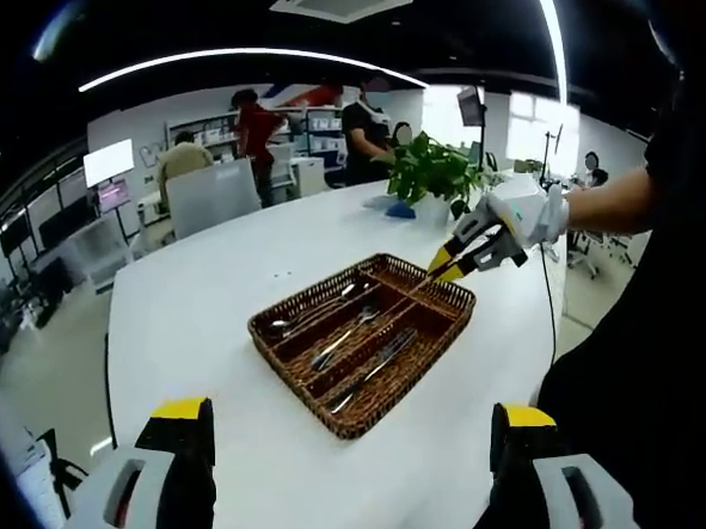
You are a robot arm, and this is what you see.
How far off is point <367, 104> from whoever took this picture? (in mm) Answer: 1429 millimeters.
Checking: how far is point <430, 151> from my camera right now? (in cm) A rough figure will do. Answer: 77 centimeters.
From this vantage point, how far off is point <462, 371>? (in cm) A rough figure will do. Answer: 35 centimeters.
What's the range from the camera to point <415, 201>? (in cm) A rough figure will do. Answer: 85 centimeters.
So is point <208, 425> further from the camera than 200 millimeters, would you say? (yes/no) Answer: No.
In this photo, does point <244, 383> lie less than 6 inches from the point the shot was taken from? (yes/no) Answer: No.
